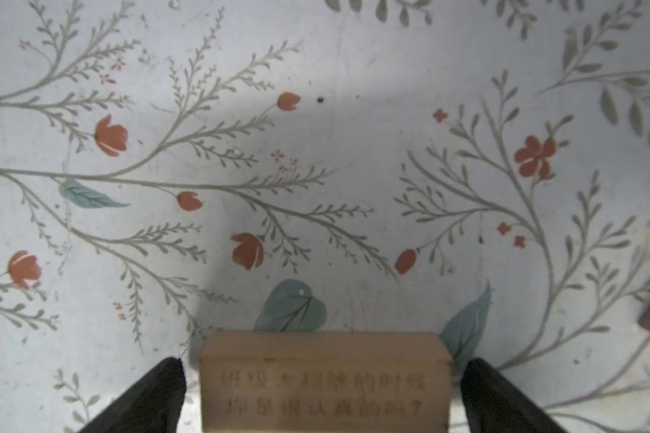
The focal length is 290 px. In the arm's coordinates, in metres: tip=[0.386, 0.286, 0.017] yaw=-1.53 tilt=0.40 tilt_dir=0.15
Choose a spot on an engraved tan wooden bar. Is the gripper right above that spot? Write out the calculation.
Engraved tan wooden bar: at (343, 384)
Where the gripper would land: (321, 374)
Offset right in the picture ≈ 0.006 m
Offset up in the picture ≈ 0.003 m
Picture right, in the arm's axes = (cos(yaw), sin(yaw)) = (cos(-1.53), sin(-1.53)) = (0.041, -0.999)
Picture up, in the arm's axes = (-sin(yaw), cos(yaw)) = (0.999, 0.041)
Move = offset right × picture right + offset up × picture up = 0.006 × (0.041, -0.999) + 0.003 × (0.999, 0.041) = (0.003, -0.006) m
New position = tip + move = (0.386, 0.286) + (0.003, -0.006) = (0.389, 0.280) m
Distance to move = √(0.003² + (-0.006)²) = 0.007 m
Lined up (within 0.02 m)? 0.007 < 0.02, so yes
